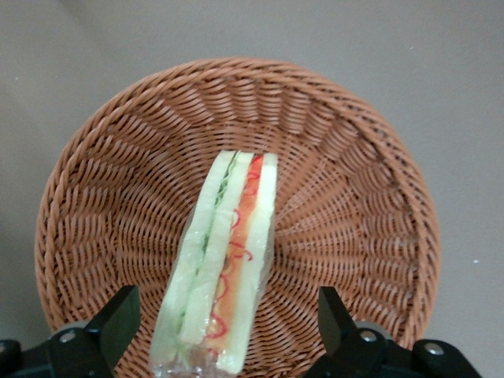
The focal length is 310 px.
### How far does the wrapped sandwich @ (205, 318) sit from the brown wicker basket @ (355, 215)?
About 0.156 meters

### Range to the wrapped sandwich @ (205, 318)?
About 0.154 meters

